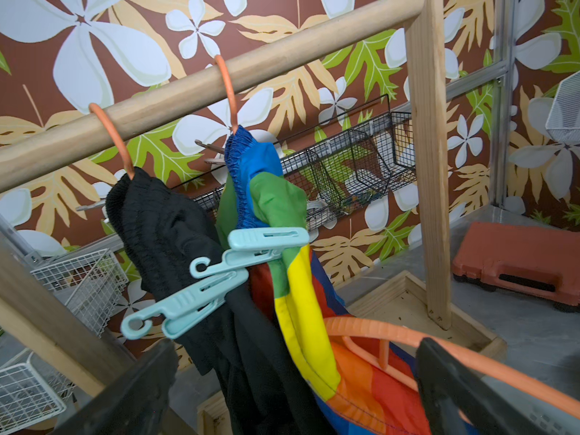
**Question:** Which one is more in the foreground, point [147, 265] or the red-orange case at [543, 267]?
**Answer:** Point [147, 265]

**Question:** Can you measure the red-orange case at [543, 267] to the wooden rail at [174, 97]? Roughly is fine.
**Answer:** ~719 millimetres

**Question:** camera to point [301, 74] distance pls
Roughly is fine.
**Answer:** ~521 millimetres

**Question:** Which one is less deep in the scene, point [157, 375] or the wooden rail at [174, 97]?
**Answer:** Point [157, 375]

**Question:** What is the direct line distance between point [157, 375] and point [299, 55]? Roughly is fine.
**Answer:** ~270 millimetres

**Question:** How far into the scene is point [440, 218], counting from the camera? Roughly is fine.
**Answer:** ~395 millimetres

